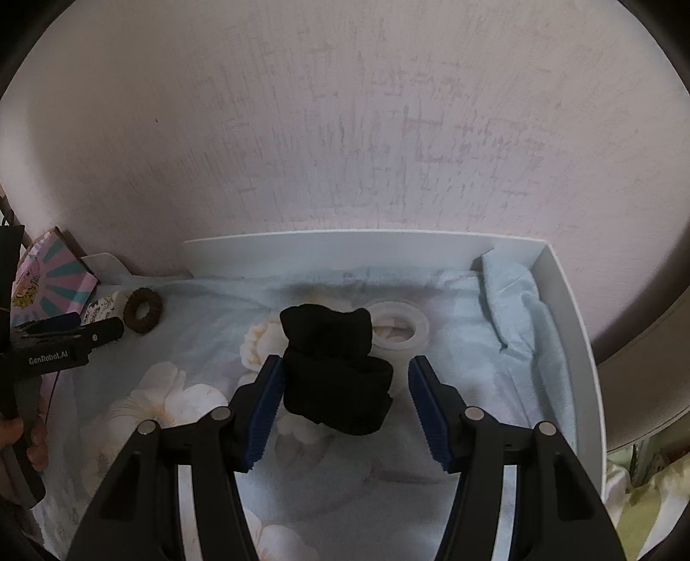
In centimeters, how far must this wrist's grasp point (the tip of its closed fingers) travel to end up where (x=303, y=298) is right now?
4.9

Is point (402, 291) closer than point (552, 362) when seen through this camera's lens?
No

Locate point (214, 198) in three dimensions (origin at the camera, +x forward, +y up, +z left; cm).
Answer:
(13.7, 5.3, 7.5)

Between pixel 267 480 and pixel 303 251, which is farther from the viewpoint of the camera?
pixel 303 251

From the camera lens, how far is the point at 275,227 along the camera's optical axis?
0.490 feet

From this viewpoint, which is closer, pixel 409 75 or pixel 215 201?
pixel 409 75

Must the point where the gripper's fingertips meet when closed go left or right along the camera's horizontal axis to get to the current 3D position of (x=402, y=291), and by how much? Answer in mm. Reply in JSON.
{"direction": "right", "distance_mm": 33}

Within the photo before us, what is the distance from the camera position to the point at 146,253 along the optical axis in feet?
0.592

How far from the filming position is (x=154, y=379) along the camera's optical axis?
5.43 inches

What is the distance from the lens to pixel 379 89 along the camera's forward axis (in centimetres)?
8.5

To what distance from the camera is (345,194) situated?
12.8 cm

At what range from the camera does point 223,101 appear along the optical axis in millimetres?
92

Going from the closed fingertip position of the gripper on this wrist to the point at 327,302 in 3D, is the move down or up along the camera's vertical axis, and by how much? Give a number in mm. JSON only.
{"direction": "up", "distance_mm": 29}

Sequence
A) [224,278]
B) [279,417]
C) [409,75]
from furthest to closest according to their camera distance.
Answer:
[224,278] > [279,417] > [409,75]

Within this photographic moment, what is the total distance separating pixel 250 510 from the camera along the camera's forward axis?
9.1 cm

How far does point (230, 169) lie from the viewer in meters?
0.121

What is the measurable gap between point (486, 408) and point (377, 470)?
6.1cm

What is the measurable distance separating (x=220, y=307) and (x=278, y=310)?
4.4 cm

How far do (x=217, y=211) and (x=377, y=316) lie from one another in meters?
0.113

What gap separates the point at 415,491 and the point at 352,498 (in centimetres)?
2.8

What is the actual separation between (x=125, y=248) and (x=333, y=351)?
216 millimetres

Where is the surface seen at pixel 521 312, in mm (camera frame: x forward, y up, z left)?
(123, -12, -99)

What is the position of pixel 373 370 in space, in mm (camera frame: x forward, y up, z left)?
(112, -35, -13)

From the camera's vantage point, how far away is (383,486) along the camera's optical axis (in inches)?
3.74

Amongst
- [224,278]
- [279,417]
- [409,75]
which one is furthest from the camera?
[224,278]

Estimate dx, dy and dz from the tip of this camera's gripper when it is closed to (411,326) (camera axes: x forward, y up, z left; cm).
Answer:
(1.0, 1.7, -3.5)

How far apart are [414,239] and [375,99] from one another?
0.075m
